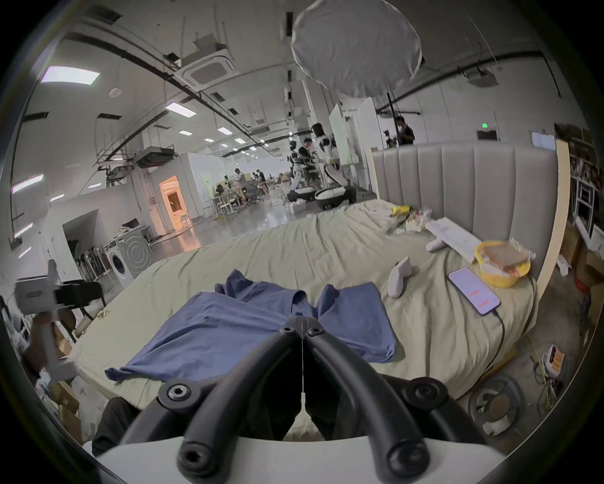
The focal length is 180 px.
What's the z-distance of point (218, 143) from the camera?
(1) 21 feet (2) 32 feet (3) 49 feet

1

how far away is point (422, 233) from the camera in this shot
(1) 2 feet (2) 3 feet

1

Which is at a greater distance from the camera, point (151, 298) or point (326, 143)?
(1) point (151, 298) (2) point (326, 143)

2

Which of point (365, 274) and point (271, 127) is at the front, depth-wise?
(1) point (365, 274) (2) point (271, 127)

1

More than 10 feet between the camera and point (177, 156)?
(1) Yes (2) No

1

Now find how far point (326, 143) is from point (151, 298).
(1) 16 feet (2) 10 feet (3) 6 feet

2

